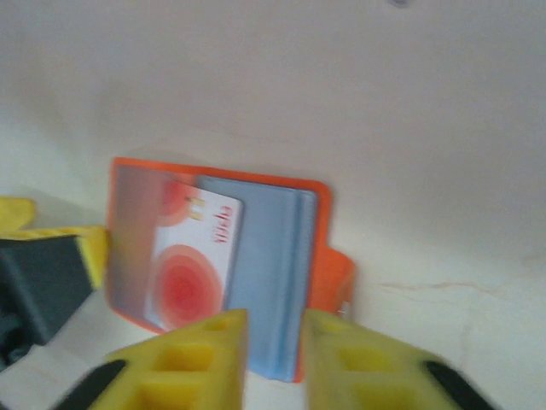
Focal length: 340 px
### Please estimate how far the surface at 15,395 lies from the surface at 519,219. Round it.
Looks like 0.39 m.

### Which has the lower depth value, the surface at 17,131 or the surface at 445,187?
Should be the surface at 445,187.

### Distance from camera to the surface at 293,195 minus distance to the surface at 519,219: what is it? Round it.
0.04 m more distance.

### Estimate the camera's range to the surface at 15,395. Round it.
The depth is 0.29 m.

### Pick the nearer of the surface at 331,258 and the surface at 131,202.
The closer one is the surface at 331,258.

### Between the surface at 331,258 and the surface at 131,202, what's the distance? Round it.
The distance is about 0.13 m.

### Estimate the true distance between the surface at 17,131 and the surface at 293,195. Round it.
Around 0.25 m, point to point.

